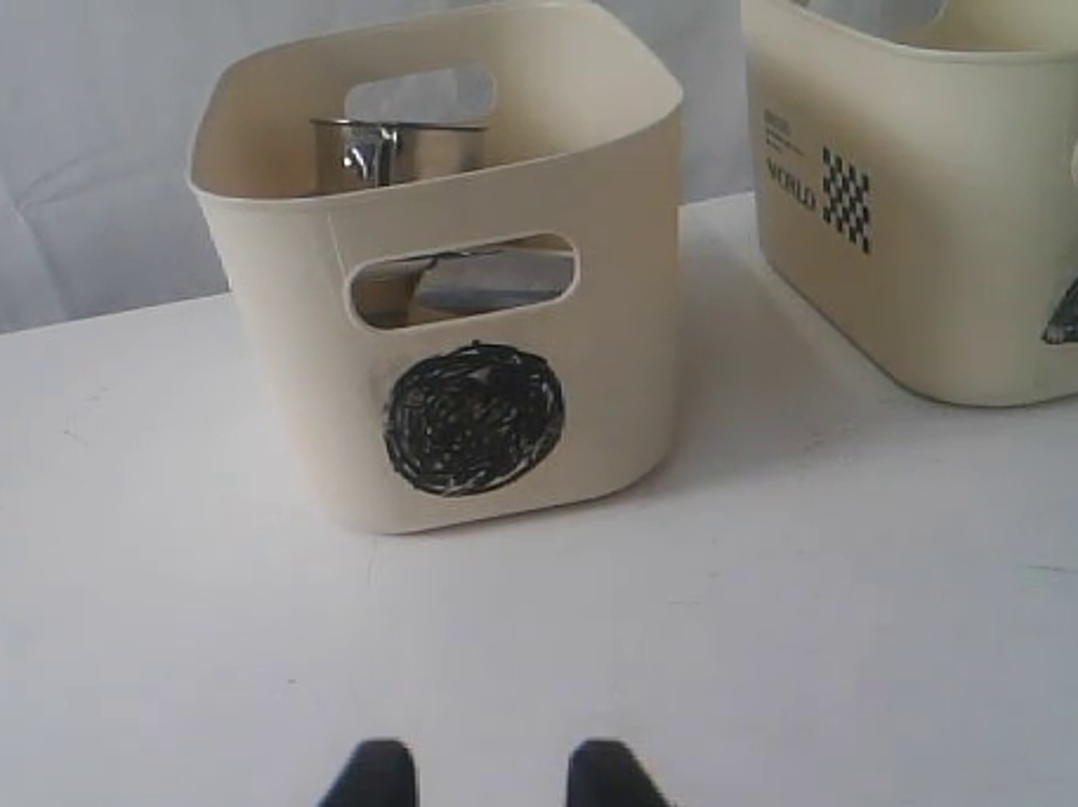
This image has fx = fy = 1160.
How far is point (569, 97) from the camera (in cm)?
59.6
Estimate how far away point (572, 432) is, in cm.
46.7
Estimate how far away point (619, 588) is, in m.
0.446
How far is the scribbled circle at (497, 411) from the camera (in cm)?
46.0
